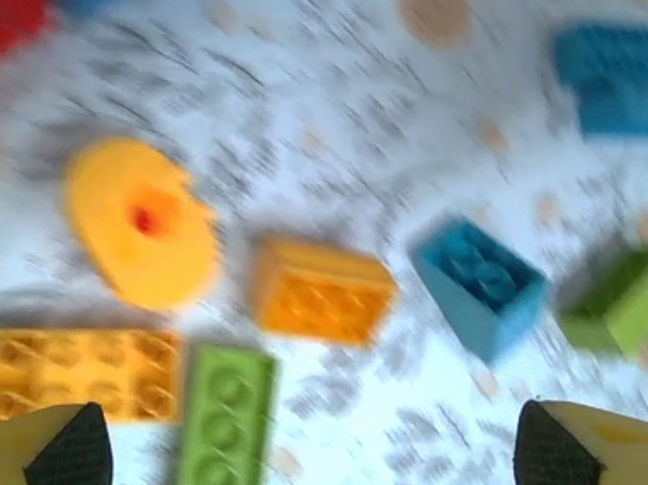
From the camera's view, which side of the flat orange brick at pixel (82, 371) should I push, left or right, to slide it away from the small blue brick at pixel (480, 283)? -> Right
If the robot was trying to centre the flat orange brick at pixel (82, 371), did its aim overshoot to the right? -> Yes
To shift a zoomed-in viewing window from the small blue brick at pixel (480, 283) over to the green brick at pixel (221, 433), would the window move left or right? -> Left
